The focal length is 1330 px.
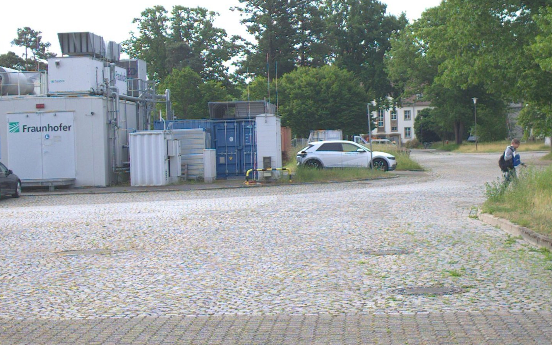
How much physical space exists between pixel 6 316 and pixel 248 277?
3933 millimetres

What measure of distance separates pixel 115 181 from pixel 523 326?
41185 mm

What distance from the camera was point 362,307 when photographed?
12.0 m

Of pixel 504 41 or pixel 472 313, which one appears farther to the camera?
pixel 504 41

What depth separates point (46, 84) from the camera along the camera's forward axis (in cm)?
5092

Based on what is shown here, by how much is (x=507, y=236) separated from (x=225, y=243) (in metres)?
4.77

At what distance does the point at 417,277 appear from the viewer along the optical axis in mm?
14829

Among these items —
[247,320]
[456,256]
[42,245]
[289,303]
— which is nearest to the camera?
[247,320]

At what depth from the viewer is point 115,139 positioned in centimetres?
5080

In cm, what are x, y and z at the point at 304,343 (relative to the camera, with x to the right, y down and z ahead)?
(22, 128, 997)

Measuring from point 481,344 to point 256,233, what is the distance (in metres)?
14.1

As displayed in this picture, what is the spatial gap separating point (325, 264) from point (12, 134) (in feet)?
118

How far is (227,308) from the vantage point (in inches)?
475

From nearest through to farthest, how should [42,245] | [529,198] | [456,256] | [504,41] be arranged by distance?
[456,256] → [42,245] → [529,198] → [504,41]

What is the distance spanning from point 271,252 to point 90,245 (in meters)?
3.53

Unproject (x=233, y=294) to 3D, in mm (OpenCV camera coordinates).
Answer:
(-426, 1211, 13278)

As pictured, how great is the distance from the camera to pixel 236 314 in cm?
1159

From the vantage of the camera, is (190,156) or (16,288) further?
(190,156)

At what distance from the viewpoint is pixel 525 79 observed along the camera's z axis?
73.8 meters

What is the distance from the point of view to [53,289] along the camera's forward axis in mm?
14445

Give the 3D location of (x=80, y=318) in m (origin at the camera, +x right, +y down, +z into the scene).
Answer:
(-1.71, 1.27, 11.58)

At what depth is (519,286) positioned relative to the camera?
13.6 meters

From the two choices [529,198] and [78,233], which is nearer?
[78,233]
